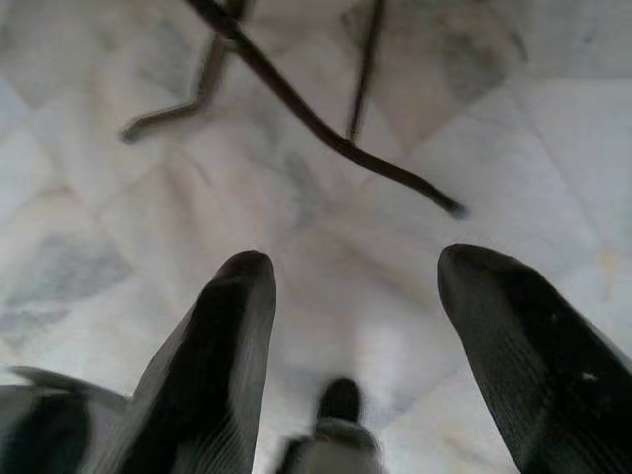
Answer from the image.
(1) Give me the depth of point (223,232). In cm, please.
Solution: approx. 70.3 cm
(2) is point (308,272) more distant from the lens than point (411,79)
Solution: no
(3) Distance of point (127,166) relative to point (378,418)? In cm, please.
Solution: approx. 65.4 cm
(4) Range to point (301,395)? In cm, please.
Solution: approx. 63.6 cm
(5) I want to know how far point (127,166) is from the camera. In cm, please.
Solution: approx. 79.1 cm
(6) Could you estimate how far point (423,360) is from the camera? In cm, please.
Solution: approx. 63.3 cm
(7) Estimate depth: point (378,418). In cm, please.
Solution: approx. 62.2 cm
